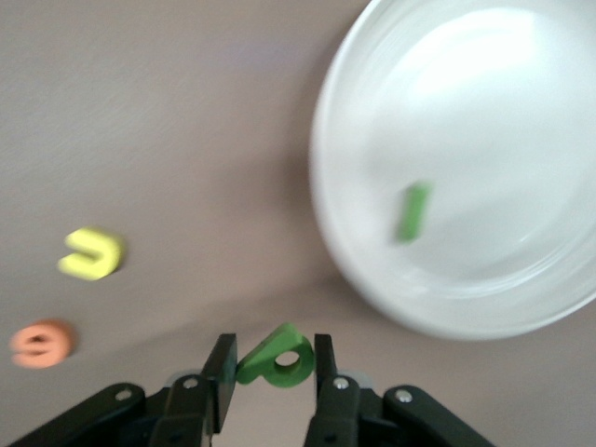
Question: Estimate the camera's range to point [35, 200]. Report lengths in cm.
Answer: 18.4 cm

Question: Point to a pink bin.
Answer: not visible

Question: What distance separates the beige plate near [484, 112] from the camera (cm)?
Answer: 19.2 cm

